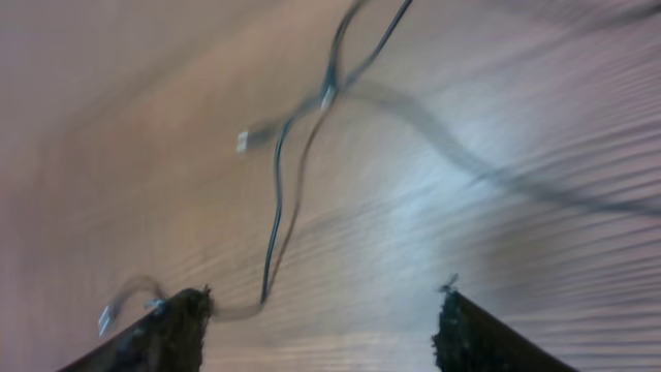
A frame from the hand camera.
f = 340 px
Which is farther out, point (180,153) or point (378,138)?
Point (180,153).
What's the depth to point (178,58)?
About 43.3 cm.
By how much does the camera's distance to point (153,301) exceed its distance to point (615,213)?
About 19.4 cm.
